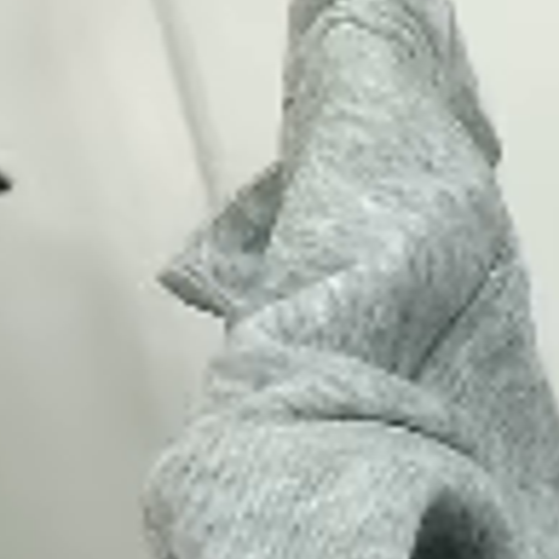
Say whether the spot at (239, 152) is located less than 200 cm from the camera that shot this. yes
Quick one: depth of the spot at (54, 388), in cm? around 114.5 cm
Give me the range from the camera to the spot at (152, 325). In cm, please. around 116.6 cm
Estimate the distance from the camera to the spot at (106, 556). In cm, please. around 117.5 cm
